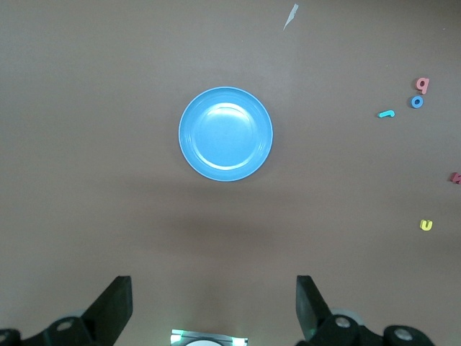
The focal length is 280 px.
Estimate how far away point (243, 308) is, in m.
0.693
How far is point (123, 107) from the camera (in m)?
0.597
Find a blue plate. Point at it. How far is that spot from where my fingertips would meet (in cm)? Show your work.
Where the fingertips would meet: pixel (215, 281), depth ≈ 16.4 cm
Blue plate: pixel (225, 125), depth ≈ 59.9 cm
Ahead = object depth - fingertip depth = 59.9 - 16.4 = 43.5 cm
Right of the fingertips ≈ -0.6 cm
Down from the fingertips ≈ -17.0 cm
Straight-line distance = sqrt(ahead^2 + right^2 + down^2) = sqrt(43.5^2 + (-0.6)^2 + (-17.0)^2) = 46.7 cm
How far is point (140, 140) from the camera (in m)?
0.611
